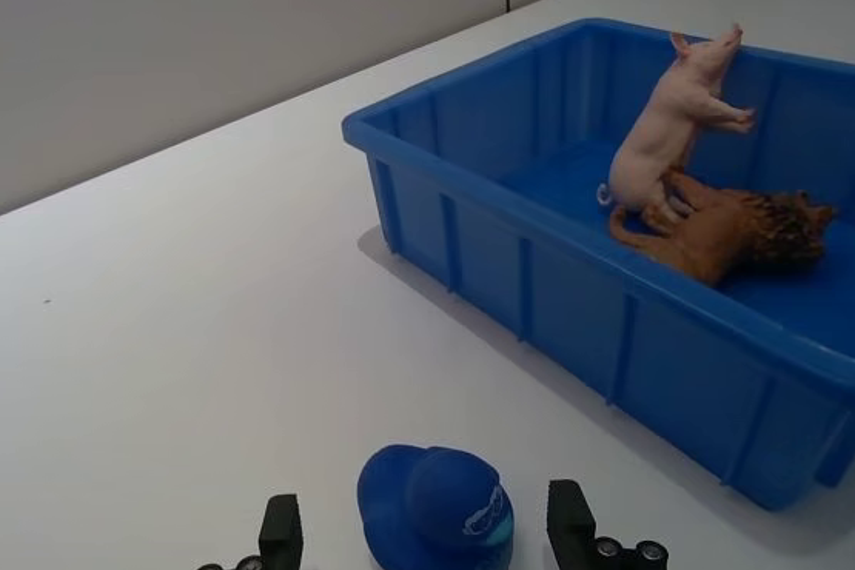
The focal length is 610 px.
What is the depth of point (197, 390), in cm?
27.2
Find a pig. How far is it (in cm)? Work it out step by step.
Location: (684, 105)
Endpoints: (653, 205), (737, 25)
Span in pixels = √((737 − 653)² + (205 − 25)²) = 199 px
Physical span ≈ 8.9 cm
Distance from the camera = focal length × physical span ÷ span in pixels = 610 × 8.9 ÷ 199 = 27.3 cm
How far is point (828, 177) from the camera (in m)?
0.277
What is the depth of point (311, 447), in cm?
24.0
